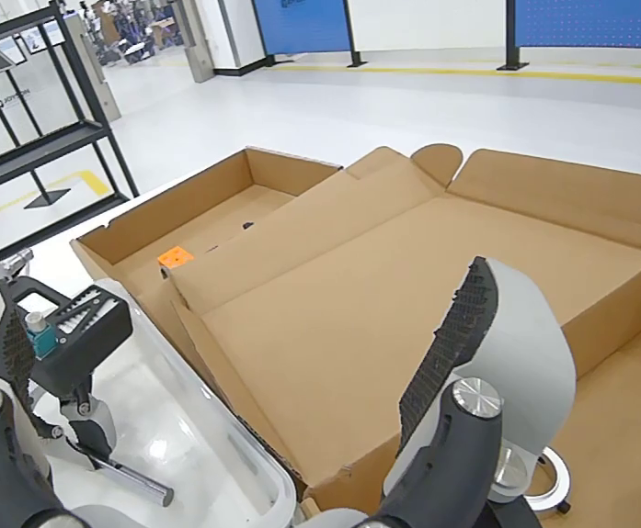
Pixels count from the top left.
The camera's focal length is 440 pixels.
I want to know how far point (x=201, y=31) is from the camera.

Depth: 436.2 cm.

I'm trying to figure out if point (x=184, y=461) or point (x=487, y=108) is closer to the camera. Which?

Point (x=184, y=461) is nearer.

What's the camera's distance to point (x=200, y=333)?

Point (x=200, y=333) sits about 35.4 cm away.

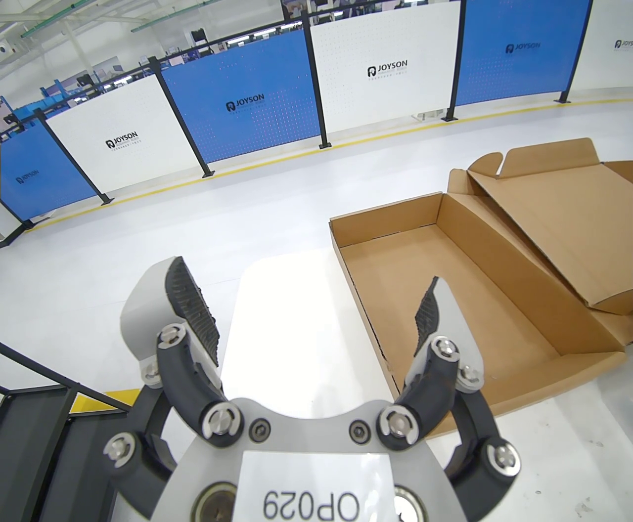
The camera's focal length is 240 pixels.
I want to know how far point (x=231, y=219) is from the camera.

Depth: 188.1 cm.

I'm trying to figure out if point (x=406, y=310) or point (x=82, y=121) is closer to the camera. Which?

Point (x=406, y=310) is nearer.

What's the camera's distance to point (x=116, y=96)?

Point (x=116, y=96) sits about 208.6 cm away.

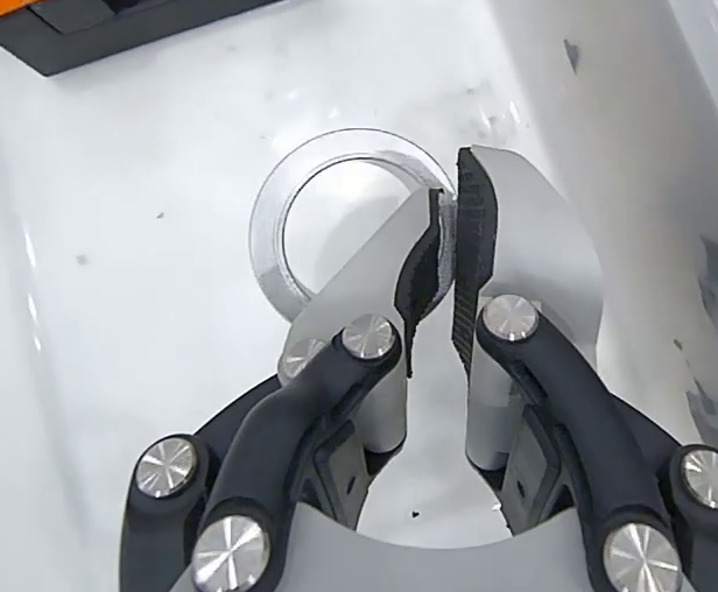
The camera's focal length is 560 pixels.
I want to know how far point (x=118, y=498) is from the camera.

Depth: 19.8 cm.

I'm trying to figure out if point (x=1, y=500) or point (x=650, y=86) is closer to the camera. Which?

Point (x=650, y=86) is nearer.

What's the camera's distance to point (x=451, y=564)?

Point (x=451, y=564) sits about 6.6 cm away.

